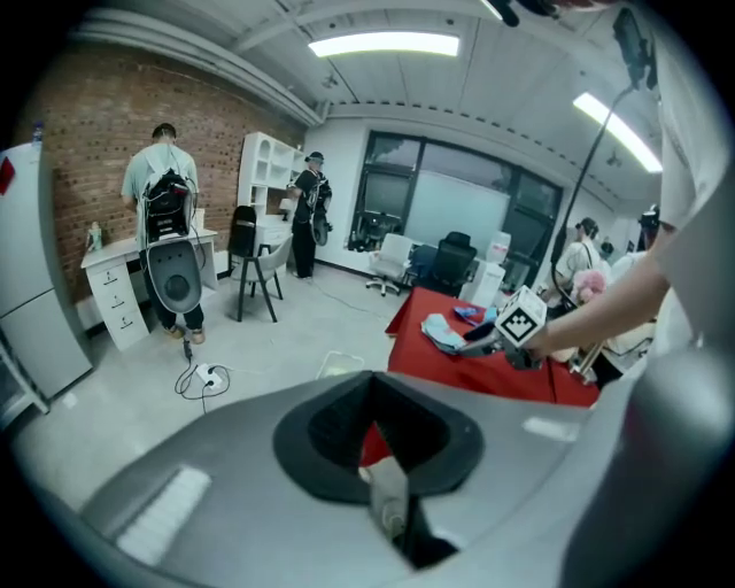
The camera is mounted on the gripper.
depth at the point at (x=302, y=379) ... 105 centimeters
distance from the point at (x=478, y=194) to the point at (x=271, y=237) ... 324 centimeters
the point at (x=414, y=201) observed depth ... 277 centimeters
